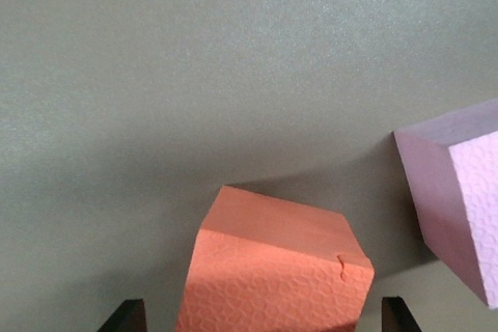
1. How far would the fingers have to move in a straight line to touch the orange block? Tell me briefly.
My estimate: 4.2 centimeters.
